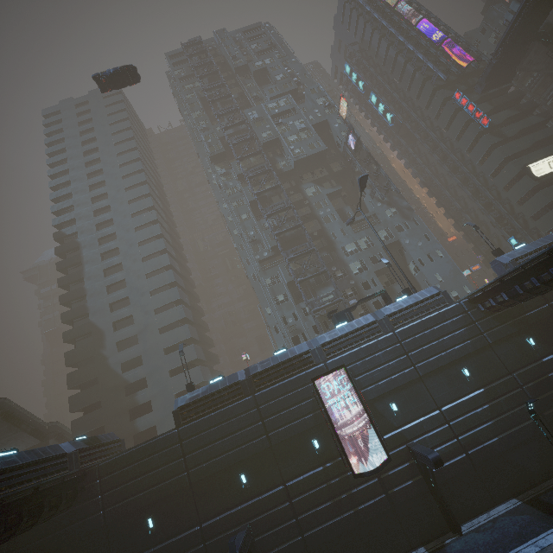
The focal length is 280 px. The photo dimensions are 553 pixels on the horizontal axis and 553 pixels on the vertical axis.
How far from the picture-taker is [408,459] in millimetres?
18531

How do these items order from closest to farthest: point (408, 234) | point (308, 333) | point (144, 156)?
1. point (308, 333)
2. point (408, 234)
3. point (144, 156)

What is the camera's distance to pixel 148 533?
18219mm

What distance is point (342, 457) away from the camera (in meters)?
18.8

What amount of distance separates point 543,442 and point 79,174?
6925 centimetres

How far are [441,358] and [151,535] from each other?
23.4m

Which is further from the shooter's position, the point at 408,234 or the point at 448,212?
the point at 448,212

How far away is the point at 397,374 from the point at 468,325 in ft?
23.3

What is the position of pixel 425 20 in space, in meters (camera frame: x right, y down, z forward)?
(27.61, -47.46, 51.22)

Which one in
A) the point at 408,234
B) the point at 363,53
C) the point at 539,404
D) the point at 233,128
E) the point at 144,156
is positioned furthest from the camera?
the point at 363,53

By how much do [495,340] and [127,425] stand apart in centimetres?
3942

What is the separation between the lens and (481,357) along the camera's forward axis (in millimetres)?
20781

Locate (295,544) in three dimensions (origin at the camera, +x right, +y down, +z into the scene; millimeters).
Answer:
(1160, 16753, 17266)

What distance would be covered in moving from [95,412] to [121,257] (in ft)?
71.1

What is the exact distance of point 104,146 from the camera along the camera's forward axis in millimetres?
52906

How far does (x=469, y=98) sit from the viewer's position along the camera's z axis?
46.9 meters

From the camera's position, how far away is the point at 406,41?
165ft

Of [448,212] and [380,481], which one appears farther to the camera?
[448,212]

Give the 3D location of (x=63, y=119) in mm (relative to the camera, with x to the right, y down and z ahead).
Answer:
(-43860, -32294, 56938)

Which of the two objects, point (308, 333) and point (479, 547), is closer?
point (479, 547)

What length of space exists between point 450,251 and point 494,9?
4852cm

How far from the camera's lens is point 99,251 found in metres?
43.7

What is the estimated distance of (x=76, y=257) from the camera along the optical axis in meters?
43.7
